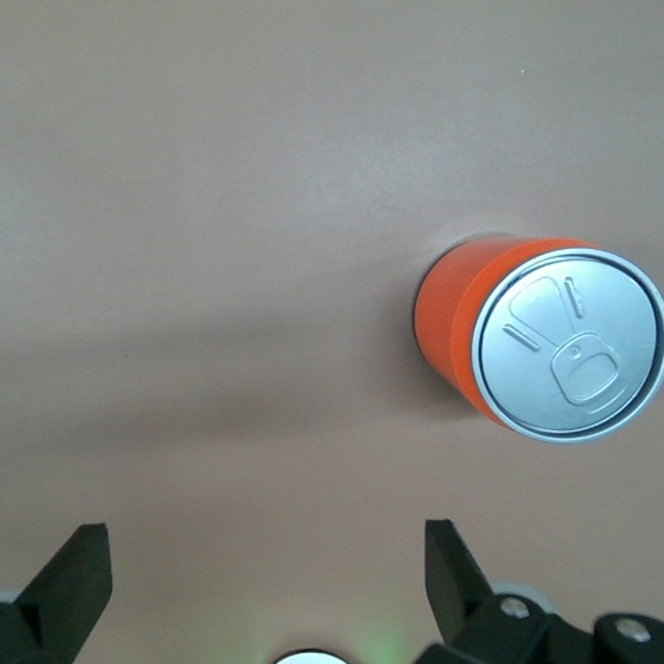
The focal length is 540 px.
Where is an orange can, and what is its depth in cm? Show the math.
Position in the image: (547, 331)
Edge pixels: (500, 423), (583, 242)
Apparent size = sqrt((583 - 500)^2 + (423 - 242)^2) = 199 px
True size ≈ 16.2 cm
Depth = focal length * true size / apparent size = 540 * 16.2 / 199 = 44.0 cm
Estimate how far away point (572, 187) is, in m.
0.608
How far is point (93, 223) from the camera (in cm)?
62.6
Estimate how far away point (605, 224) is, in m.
0.615
